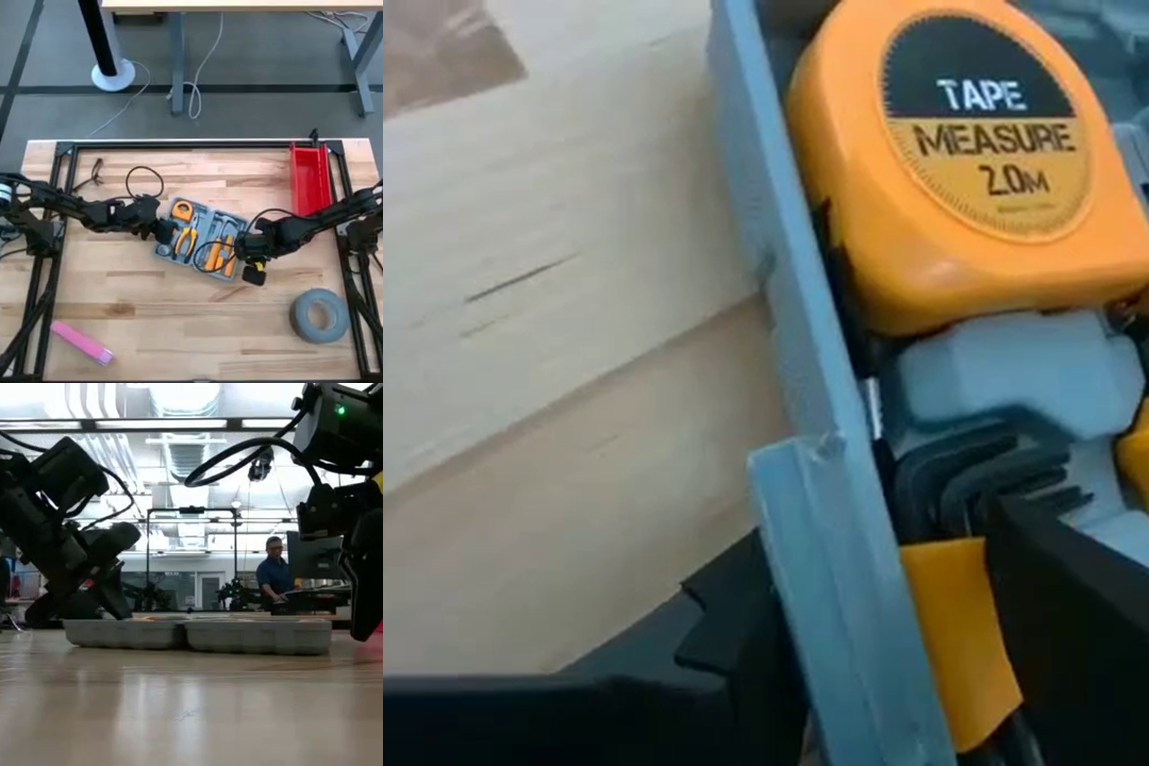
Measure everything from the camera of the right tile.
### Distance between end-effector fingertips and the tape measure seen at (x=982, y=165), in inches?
Around 2.1in, I'd say.

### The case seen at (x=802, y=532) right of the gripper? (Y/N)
N.

